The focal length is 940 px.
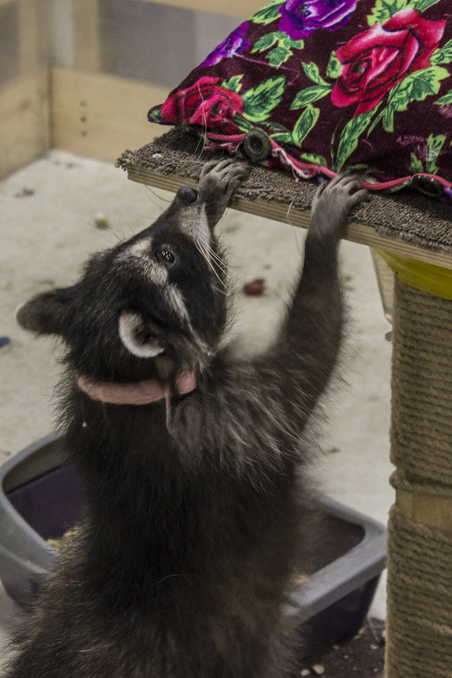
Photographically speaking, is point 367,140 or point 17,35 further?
point 17,35

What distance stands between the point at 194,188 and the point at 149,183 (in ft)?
0.40

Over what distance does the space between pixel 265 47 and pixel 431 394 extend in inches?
33.4

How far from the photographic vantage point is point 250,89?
206 centimetres

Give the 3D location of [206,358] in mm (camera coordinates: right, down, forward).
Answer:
(-41, 40, 1985)

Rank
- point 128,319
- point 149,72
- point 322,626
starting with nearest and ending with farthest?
1. point 128,319
2. point 322,626
3. point 149,72

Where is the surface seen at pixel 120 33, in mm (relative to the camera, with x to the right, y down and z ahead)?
(-577, -1670, 5125)

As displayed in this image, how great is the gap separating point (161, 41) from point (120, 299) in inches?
134

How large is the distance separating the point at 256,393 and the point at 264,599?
1.55 feet

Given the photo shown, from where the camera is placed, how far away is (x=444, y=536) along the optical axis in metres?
2.13

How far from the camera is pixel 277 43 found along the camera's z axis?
82.2 inches

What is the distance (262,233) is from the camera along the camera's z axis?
4812mm

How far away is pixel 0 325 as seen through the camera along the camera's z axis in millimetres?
4152

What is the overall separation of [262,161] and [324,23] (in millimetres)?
354

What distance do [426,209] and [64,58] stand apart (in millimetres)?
4054

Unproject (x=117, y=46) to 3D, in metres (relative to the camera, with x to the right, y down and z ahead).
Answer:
(-0.60, -1.61, 5.16)

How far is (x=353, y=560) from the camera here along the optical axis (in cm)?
269

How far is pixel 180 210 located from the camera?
2.04 metres

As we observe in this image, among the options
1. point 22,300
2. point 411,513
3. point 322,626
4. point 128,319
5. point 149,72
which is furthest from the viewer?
point 149,72

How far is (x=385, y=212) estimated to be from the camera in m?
1.79

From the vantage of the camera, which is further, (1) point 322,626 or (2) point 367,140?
(1) point 322,626

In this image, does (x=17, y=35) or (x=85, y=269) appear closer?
(x=85, y=269)

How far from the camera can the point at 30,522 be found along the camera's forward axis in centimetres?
318
